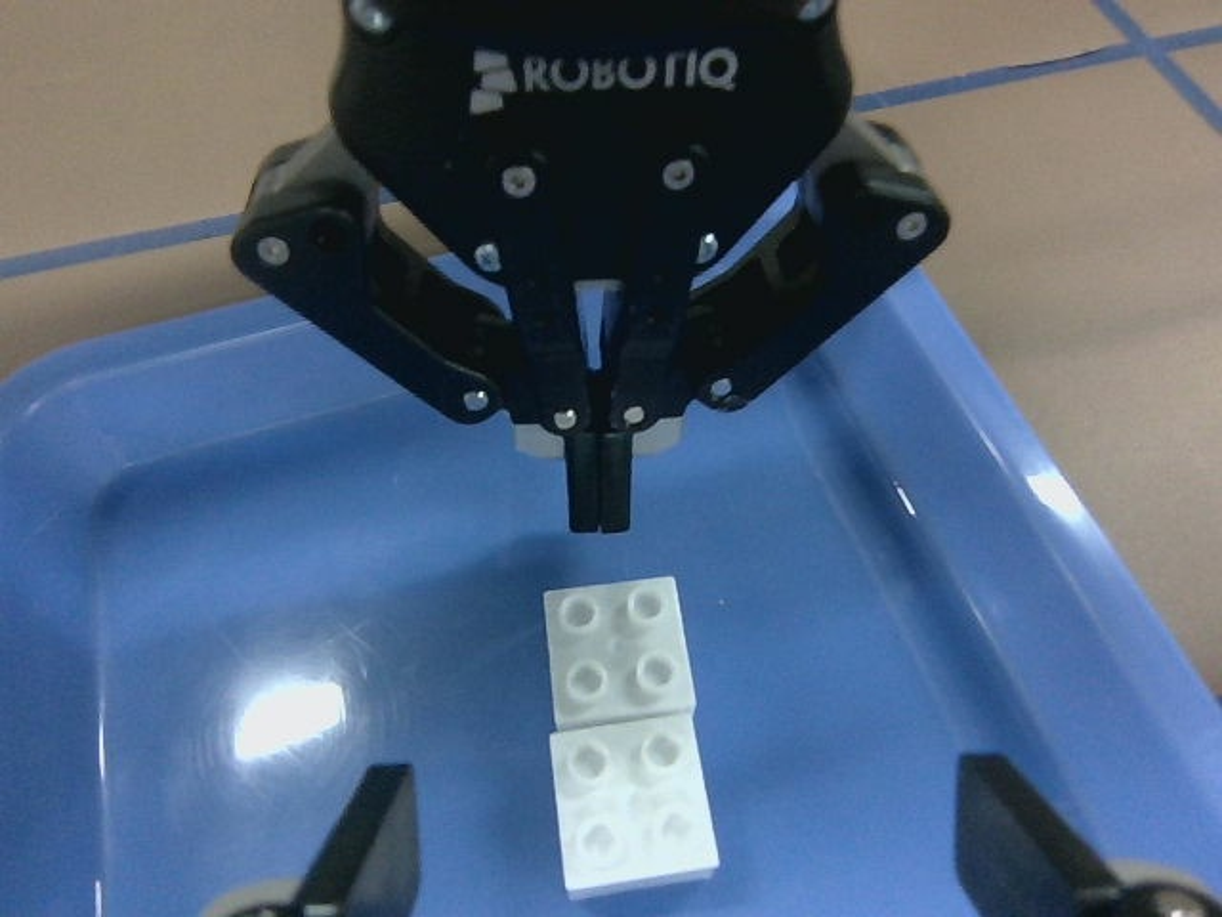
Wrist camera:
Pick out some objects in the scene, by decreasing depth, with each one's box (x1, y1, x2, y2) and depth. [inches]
- blue plastic tray: [0, 275, 1222, 917]; 9.5 in
- white toy brick: [544, 577, 695, 730]; 8.3 in
- white toy brick: [550, 714, 720, 900]; 7.6 in

